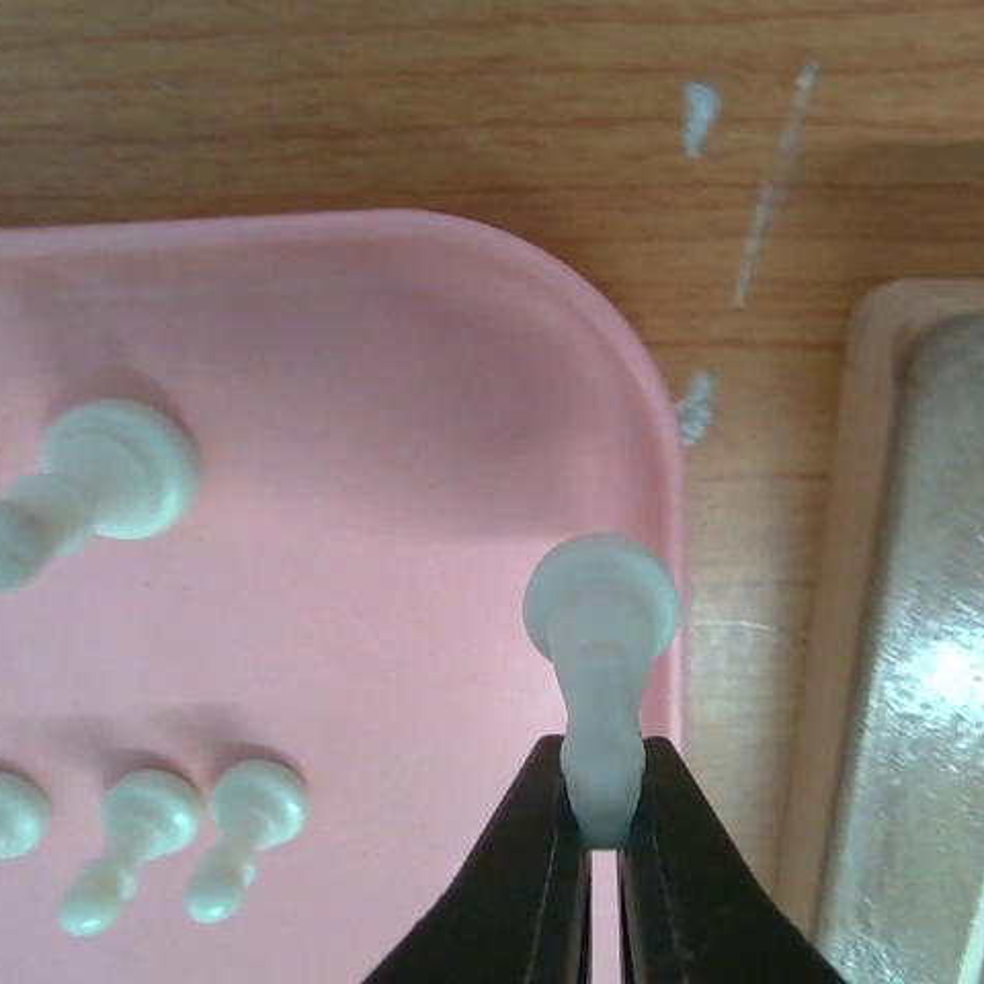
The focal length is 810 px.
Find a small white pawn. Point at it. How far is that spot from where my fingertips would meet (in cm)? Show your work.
Where the fingertips would meet: pixel (607, 785), depth ≈ 9.5 cm
Small white pawn: pixel (261, 798), depth ≈ 13.1 cm
Forward = object depth − fingertip depth = 13.1 − 9.5 = 3.6 cm
Right of the fingertips ≈ -5.7 cm
Down from the fingertips ≈ 1.5 cm
Distance = √(forward² + right² + down²) = √(3.6² + (-5.7)² + 1.5²) = 6.9 cm
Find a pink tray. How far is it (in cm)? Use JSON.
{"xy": [415, 404], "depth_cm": 11.0}
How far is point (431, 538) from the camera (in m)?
0.118
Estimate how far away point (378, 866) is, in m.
0.144
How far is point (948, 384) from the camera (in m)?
0.087
